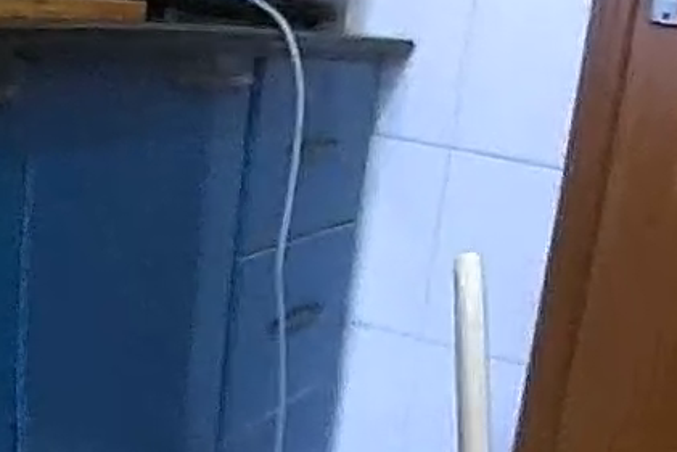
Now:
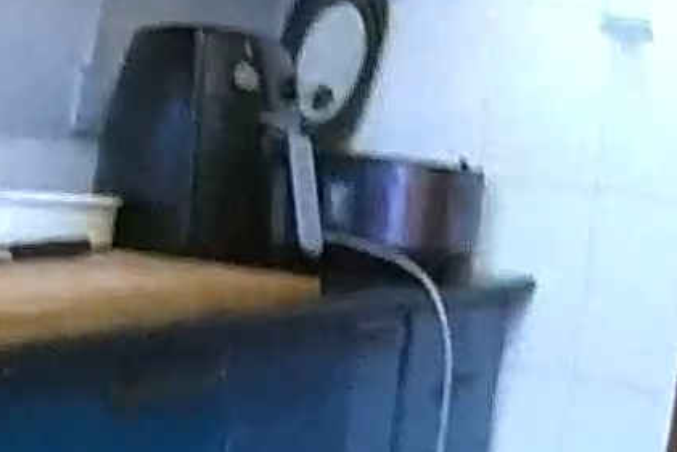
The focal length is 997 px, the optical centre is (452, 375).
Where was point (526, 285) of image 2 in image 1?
[403, 47]
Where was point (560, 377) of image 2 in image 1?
[437, 148]
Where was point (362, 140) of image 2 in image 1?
out of view
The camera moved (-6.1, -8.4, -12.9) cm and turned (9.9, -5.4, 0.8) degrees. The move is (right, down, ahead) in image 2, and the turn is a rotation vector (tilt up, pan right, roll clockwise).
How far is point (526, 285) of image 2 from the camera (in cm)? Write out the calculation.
In image 1: (403, 47)
Lens distortion: too large to triangulate
Depth ≈ 156.3 cm
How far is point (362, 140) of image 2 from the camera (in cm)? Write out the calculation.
In image 1: out of view, so can't triangulate
Depth ≈ 166.6 cm
